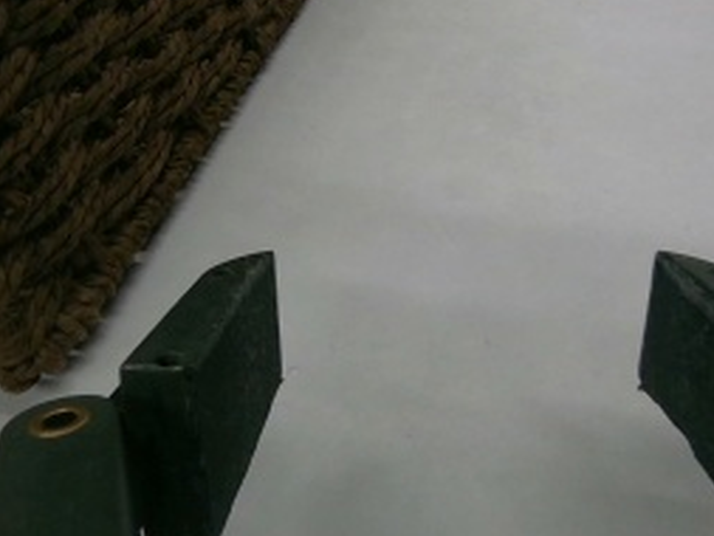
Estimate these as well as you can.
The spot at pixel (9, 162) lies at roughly 12.0 cm from the camera.
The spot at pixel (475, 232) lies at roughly 15.2 cm from the camera.
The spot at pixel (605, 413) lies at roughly 11.7 cm from the camera.
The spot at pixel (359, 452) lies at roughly 12.0 cm from the camera.
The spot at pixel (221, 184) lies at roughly 17.6 cm from the camera.
